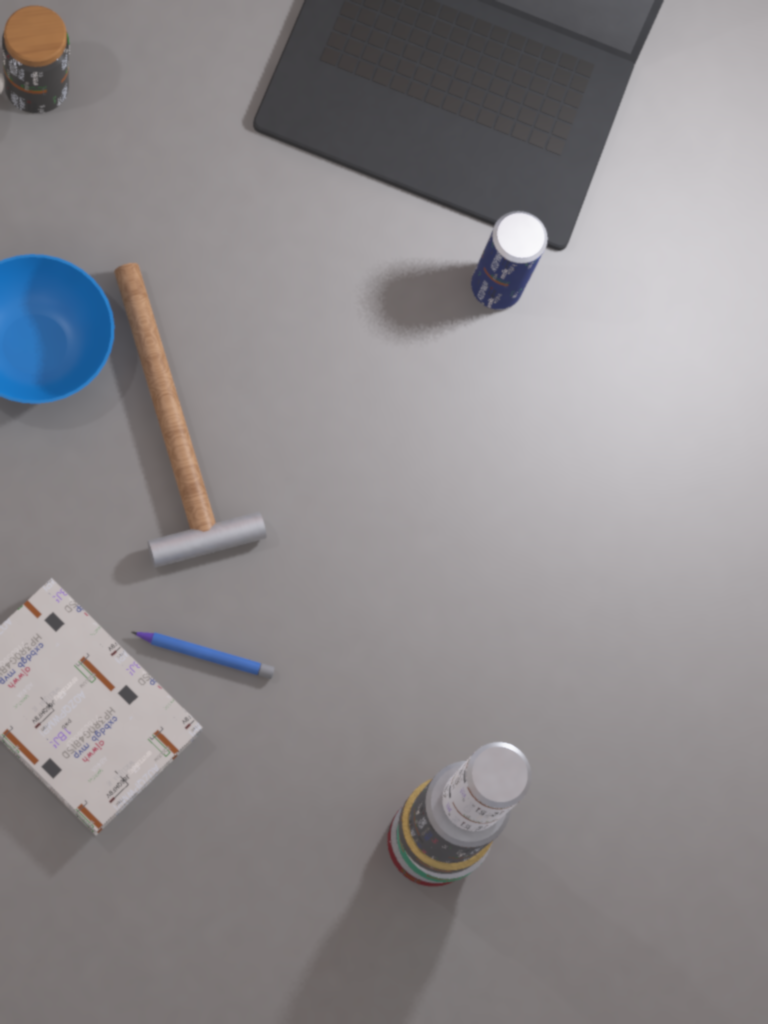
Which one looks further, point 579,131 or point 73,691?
point 579,131

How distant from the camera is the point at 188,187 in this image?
238.3 centimetres

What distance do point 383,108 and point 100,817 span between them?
0.776m

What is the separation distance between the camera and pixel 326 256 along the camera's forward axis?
238.2cm

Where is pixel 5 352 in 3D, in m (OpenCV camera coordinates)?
(-0.366, -0.154, 2.307)

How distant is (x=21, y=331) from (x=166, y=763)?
0.446 m

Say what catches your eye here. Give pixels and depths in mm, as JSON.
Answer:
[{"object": "jar", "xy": [35, 59], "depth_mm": 2273}, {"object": "bowl", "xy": [50, 328], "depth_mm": 2319}]

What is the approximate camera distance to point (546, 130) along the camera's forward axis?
2.437 metres

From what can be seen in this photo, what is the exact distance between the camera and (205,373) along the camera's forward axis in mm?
2331

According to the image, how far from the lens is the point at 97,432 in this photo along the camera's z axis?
2.301 metres

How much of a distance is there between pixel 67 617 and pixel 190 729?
0.510 ft

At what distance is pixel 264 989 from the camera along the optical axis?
217.5 centimetres

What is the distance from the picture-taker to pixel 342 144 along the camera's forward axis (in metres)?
2.405

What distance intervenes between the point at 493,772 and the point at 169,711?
1.375ft

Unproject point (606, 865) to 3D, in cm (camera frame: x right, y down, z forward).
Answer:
(21.0, 33.3, 224.8)

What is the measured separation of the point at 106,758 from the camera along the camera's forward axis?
2187mm

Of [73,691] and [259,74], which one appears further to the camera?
[259,74]
